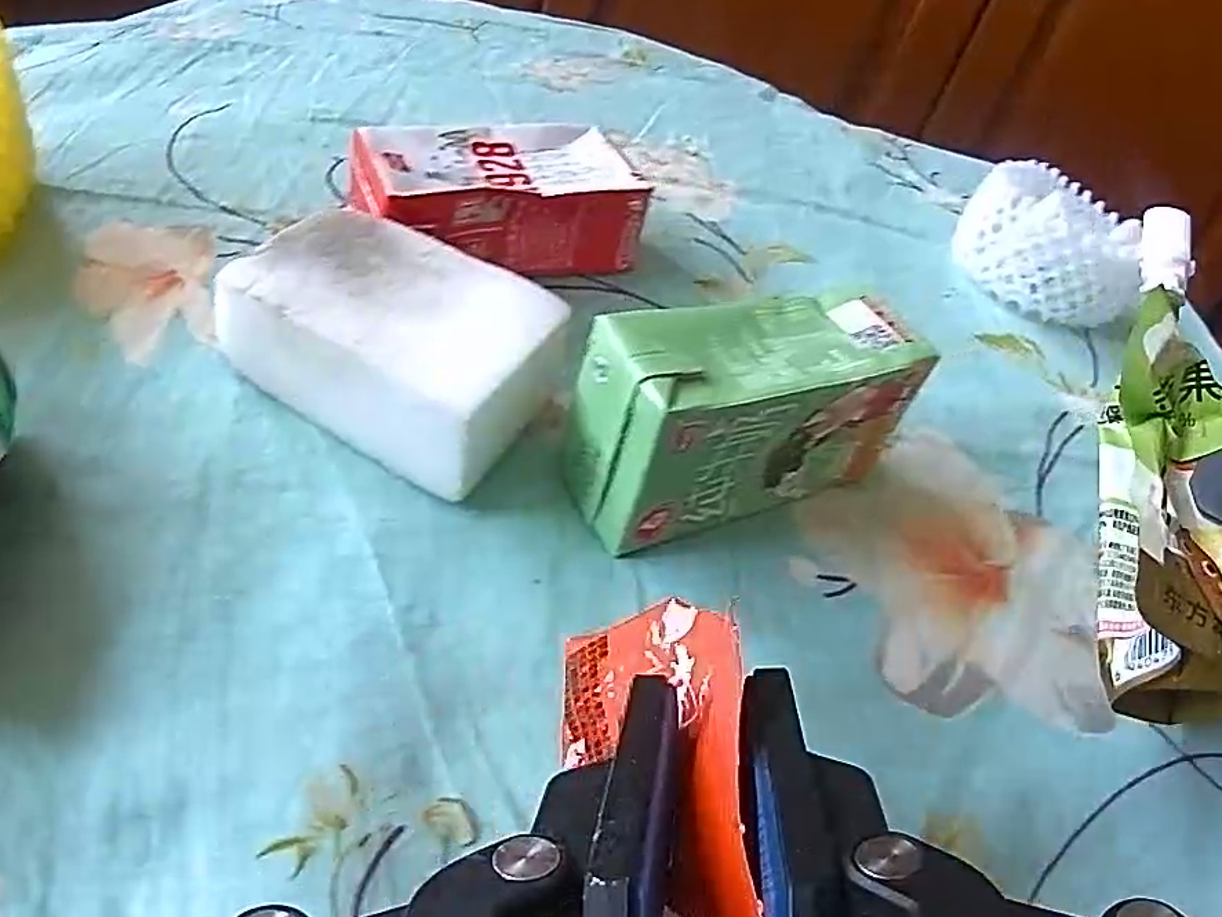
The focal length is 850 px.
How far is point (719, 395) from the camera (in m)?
0.174
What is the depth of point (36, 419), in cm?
16.4
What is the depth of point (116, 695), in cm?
13.4
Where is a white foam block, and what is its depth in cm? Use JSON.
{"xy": [391, 349], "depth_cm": 17.4}
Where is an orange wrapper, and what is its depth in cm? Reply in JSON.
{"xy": [708, 790], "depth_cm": 9.8}
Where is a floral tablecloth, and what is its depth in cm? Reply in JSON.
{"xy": [191, 749], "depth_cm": 13.3}
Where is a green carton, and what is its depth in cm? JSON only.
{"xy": [742, 425], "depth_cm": 18.2}
